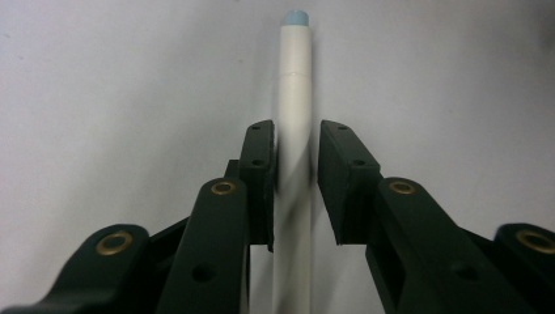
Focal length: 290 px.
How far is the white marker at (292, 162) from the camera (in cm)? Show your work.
Actual span ≈ 1.0 cm
Edge pixels: (279, 162), (309, 162)
Apparent span = 309 − 279 = 30 px
Depth = focal length × actual span / apparent span = 290 × 1.0 / 30 = 9.7 cm
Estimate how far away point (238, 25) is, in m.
0.12
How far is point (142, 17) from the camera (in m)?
0.12
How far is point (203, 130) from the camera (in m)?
0.11
